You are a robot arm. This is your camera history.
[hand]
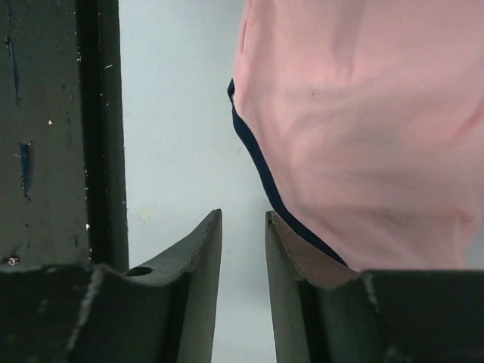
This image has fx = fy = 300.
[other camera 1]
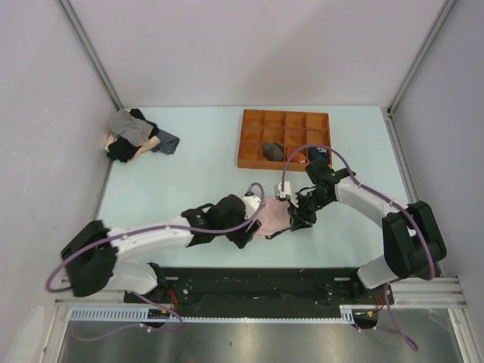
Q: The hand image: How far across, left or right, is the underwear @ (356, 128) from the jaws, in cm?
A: right by 6.9 cm
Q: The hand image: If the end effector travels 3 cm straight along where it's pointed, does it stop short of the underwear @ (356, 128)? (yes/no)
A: yes
